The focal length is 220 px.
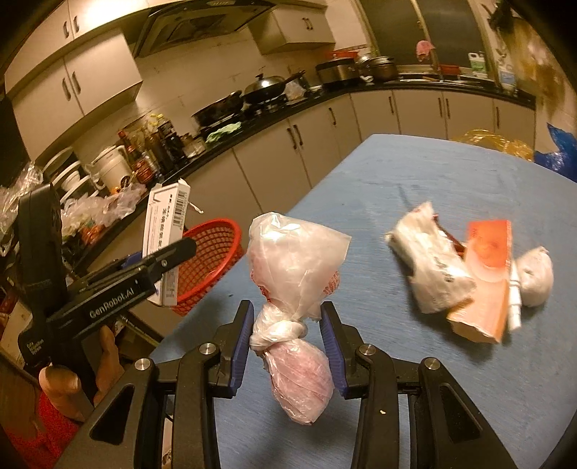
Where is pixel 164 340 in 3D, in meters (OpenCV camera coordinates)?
(-0.159, 0.122, 0.245)

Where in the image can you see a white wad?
(536,276)

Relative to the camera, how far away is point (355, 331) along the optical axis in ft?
0.284

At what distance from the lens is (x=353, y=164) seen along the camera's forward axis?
1.367 feet

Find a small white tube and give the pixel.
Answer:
[515,303]

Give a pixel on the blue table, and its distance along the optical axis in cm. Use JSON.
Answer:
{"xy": [415, 188], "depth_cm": 30.1}

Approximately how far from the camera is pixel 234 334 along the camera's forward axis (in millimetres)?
85

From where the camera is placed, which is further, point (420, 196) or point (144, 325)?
point (144, 325)

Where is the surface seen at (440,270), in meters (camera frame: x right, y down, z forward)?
(0.120, 0.016, 0.140)

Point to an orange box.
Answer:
(487, 278)

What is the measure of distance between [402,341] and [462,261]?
0.085 m

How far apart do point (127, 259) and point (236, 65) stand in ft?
5.602

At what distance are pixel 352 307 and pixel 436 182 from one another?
0.269m

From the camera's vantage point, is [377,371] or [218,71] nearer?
[377,371]

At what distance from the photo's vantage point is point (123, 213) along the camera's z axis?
2.043 feet

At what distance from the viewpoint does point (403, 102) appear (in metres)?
1.124

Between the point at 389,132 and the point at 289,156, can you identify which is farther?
the point at 389,132

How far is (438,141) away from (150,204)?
0.592m

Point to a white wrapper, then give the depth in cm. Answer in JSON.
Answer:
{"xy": [433, 271], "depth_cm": 14.4}

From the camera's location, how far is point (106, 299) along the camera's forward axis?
9.8 cm

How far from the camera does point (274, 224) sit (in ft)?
0.360

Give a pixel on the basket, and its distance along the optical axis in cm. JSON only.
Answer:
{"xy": [209, 260], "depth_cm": 47.6}

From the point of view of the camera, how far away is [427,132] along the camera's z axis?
115.2 centimetres
